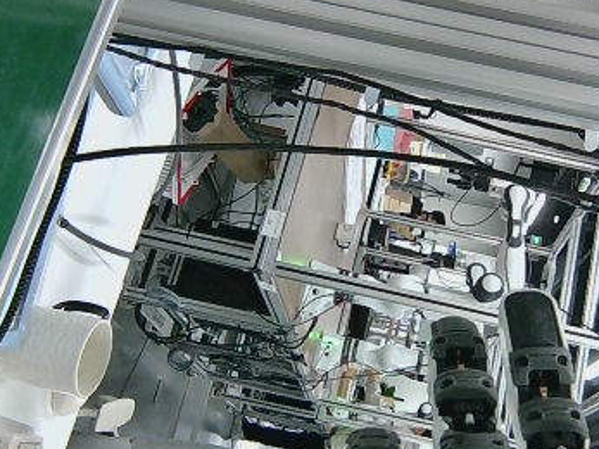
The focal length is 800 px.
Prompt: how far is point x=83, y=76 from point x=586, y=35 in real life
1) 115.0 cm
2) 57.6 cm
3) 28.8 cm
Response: 3

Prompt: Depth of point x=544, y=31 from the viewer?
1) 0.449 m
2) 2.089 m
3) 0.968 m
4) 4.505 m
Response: 1

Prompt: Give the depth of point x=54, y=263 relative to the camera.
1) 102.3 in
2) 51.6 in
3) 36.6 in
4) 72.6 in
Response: 3

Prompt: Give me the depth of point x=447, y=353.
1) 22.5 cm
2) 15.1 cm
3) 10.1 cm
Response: 1

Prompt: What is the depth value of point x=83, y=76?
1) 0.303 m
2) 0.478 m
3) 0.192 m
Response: 1

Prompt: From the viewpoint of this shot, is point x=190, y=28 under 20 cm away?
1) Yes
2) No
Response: 2

